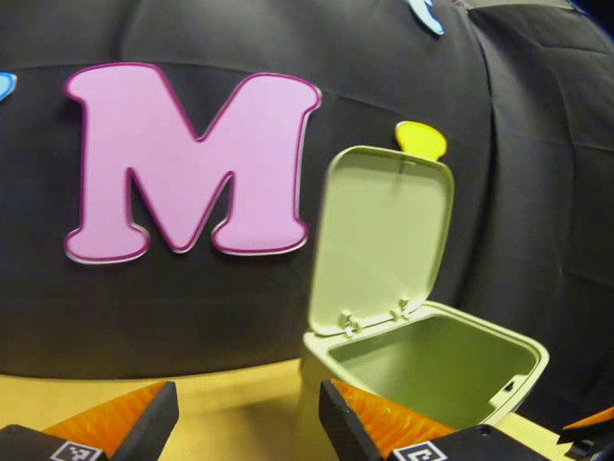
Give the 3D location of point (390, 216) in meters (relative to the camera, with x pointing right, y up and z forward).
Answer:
(0.087, 0.018, 0.302)

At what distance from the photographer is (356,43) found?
1.400 feet

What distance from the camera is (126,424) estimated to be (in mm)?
75

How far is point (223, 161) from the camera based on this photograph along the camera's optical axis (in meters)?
0.39

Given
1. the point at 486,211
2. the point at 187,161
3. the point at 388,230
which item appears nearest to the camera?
the point at 388,230

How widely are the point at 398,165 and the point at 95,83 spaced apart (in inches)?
15.35

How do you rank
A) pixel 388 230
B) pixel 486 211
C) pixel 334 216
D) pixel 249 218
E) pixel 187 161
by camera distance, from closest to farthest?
pixel 334 216 → pixel 388 230 → pixel 187 161 → pixel 249 218 → pixel 486 211

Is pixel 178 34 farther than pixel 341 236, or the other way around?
pixel 178 34

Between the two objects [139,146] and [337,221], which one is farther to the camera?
[139,146]

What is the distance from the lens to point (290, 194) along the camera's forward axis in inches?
17.59

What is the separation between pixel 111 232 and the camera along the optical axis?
1.113 ft

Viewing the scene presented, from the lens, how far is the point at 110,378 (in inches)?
16.12

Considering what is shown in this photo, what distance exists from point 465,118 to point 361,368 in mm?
631

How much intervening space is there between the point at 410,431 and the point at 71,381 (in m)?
0.65

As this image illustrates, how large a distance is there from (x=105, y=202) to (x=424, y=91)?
602 mm

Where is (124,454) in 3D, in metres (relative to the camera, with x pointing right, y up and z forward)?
(-0.054, -0.081, 0.056)

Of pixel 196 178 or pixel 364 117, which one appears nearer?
pixel 196 178

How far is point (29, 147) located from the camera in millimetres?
253

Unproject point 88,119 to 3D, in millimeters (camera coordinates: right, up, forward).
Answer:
(-269, 174, 286)

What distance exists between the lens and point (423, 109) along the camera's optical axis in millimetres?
518

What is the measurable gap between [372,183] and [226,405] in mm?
492

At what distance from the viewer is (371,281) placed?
1.002 ft

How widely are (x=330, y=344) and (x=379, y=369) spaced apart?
0.14 meters
